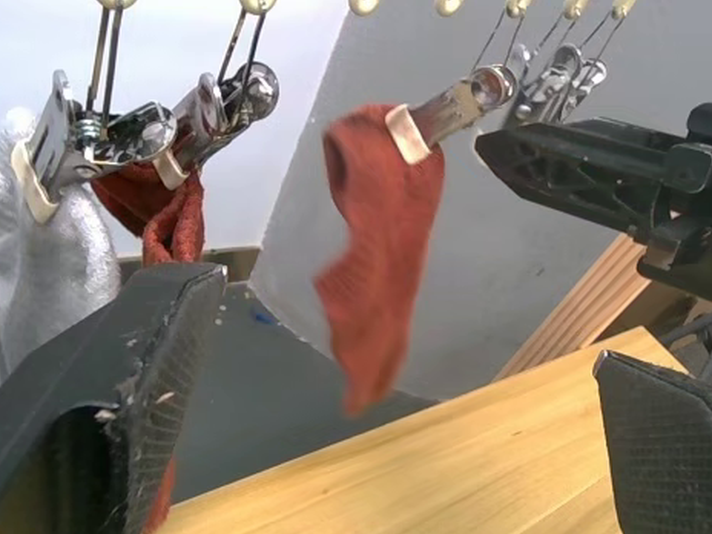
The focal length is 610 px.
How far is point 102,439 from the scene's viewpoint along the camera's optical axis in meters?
0.063

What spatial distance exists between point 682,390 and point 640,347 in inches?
21.12

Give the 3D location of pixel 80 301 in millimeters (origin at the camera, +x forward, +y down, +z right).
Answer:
(177, 10, -80)

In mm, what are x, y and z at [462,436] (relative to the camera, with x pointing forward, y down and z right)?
(418, 120, 74)

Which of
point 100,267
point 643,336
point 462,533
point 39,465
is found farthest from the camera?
point 643,336

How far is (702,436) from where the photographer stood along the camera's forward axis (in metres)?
0.075

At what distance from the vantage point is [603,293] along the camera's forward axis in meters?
0.573

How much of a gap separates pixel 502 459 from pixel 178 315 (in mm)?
373

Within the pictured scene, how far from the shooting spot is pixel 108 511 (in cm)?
6.6

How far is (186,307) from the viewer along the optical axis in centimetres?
8.0

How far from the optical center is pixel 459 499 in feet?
1.225

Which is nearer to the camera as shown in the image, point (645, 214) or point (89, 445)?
point (89, 445)

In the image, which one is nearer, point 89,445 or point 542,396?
point 89,445

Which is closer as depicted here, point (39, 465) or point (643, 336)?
point (39, 465)

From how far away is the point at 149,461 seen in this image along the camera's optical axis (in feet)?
0.230

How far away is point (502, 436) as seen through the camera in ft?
1.394

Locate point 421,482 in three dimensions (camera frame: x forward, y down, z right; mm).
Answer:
(379, 138, 41)

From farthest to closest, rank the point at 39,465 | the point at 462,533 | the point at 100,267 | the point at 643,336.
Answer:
the point at 643,336 → the point at 462,533 → the point at 100,267 → the point at 39,465

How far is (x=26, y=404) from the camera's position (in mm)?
62

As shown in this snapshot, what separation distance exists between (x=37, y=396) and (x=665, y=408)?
80 mm

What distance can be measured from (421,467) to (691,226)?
0.265 metres

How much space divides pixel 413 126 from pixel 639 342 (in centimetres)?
45.2
